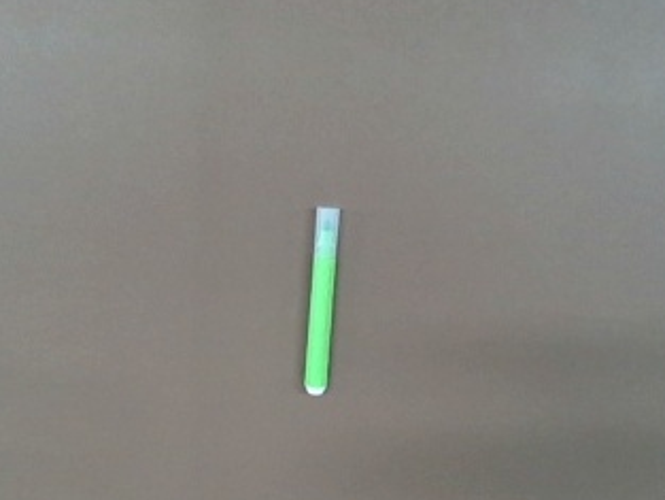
Q1. Give the depth of the spot at 377,324 relative to the camera. Give it in cm. Roughly is fine. Leave out the unit.
A1. 59

Q2. how far is it the spot at 37,164 to the spot at 657,235
Give it in cm. Roughly is fine. Leave out the unit.
A2. 43

Q3. Give an estimate of the distance between the spot at 139,298 and the spot at 506,3. Give it in cm. Roughly is fine. Leave out the unit.
A3. 32

Q4. Length of the straight line joining the spot at 198,309 and the spot at 90,467? Give it in cm. Roughly is fine. Leave out the unit.
A4. 14

Q5. The spot at 37,164 is how far from the camera? Give it in cm. Roughly is fine. Leave out the unit.
A5. 55

Q6. How far is the spot at 90,467 from where the picture was taken? Give it in cm. Roughly is fine. Leave out the unit.
A6. 58

